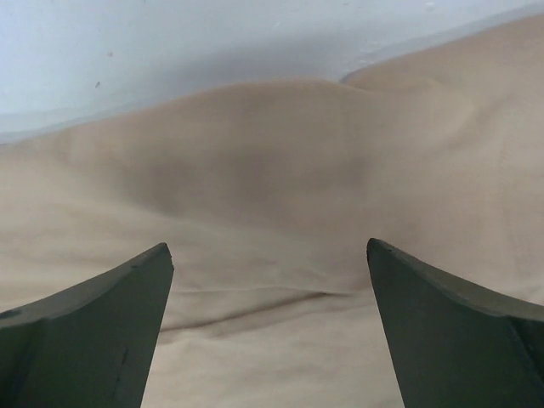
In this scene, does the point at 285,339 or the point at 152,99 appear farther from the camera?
the point at 285,339

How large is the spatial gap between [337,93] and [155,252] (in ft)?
0.426

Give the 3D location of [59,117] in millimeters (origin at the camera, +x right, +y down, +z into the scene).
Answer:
(-125, -52, 193)

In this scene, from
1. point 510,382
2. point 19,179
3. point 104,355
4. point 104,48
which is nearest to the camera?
point 510,382

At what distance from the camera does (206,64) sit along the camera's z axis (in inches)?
7.16

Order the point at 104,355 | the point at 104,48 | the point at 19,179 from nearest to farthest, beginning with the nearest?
the point at 104,355 < the point at 104,48 < the point at 19,179

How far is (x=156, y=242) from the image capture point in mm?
209

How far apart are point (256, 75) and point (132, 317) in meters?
0.140

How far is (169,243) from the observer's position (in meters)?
0.208

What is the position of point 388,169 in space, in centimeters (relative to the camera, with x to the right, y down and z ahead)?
(6.8, -2.1, 19.5)

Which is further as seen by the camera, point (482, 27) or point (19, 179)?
point (19, 179)

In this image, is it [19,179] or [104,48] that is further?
[19,179]

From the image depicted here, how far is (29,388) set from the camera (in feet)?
0.211

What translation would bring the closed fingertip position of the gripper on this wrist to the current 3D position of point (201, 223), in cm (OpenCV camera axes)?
(-4.2, -0.7, 5.5)

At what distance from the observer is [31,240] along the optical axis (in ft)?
0.693

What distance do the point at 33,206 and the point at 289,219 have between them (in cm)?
16.1

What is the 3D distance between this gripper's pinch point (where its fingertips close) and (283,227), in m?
0.055

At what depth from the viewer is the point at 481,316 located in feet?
0.226

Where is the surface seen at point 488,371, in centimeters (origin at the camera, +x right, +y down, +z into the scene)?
(4.4, 3.4, 6.7)

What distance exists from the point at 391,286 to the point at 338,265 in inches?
3.36

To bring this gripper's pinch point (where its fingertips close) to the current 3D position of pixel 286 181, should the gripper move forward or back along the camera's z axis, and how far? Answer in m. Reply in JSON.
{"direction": "forward", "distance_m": 0.049}

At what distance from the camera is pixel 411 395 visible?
0.105m

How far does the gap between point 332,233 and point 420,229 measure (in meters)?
0.053

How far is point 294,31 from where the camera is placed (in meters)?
0.174

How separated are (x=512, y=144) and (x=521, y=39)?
55 mm

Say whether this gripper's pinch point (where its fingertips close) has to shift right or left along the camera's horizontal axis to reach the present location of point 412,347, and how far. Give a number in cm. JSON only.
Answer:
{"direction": "right", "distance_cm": 4.6}

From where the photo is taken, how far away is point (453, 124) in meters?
0.189
